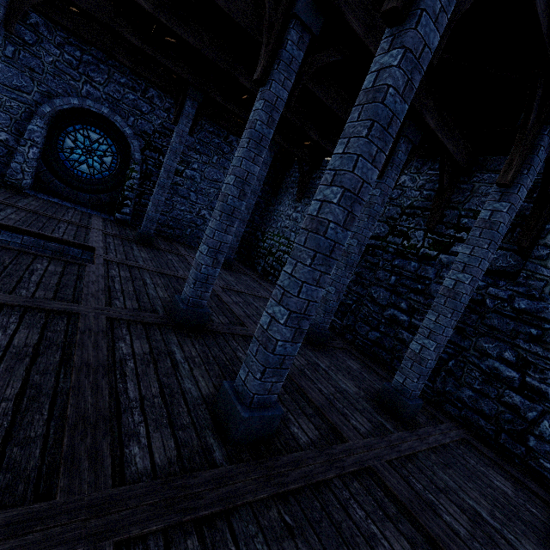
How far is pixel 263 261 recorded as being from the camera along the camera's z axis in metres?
13.9

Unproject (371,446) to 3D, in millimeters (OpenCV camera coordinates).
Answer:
(1262, 2238, 3590)

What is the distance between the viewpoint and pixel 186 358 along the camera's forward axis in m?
3.89

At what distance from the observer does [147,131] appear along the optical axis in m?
11.0

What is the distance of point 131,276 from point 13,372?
3818 mm

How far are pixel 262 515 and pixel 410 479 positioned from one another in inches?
84.9

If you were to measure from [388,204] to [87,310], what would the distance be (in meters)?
8.58

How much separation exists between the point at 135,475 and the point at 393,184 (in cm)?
668

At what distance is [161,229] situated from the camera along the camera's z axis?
1248cm

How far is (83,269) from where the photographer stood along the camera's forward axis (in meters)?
5.41

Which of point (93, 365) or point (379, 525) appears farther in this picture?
point (93, 365)

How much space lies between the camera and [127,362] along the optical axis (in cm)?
329

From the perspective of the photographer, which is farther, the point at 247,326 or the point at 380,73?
the point at 247,326

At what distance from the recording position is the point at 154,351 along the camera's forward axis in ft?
12.2

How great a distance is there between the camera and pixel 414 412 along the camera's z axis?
189 inches

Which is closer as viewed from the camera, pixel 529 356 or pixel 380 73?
pixel 380 73

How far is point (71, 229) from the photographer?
782 cm

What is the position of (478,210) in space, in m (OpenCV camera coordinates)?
(5.08, -1.60, 6.87)

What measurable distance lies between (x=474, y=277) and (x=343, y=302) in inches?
185

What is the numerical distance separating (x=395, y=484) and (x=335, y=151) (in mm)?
3642

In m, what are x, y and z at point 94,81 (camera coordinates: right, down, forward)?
(-6.39, -6.85, 9.72)

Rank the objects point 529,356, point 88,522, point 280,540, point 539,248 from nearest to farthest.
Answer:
point 88,522, point 280,540, point 529,356, point 539,248

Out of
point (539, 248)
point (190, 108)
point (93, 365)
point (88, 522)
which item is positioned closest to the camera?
point (88, 522)
